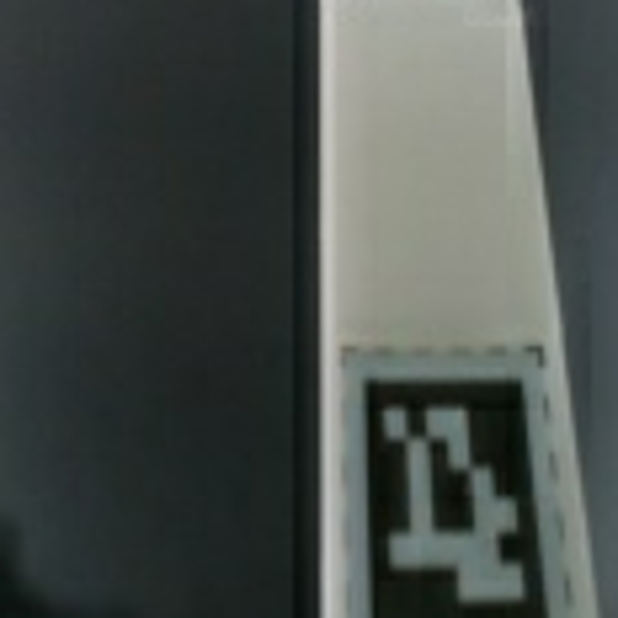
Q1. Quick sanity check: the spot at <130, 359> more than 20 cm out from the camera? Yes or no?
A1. Yes.

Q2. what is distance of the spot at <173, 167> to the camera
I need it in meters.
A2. 0.312

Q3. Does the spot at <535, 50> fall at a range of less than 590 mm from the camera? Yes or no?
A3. Yes.

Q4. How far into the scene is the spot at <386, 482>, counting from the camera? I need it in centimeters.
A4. 8.1

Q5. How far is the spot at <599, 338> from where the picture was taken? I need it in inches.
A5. 13.4

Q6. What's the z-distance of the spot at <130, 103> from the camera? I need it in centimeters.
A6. 29.9

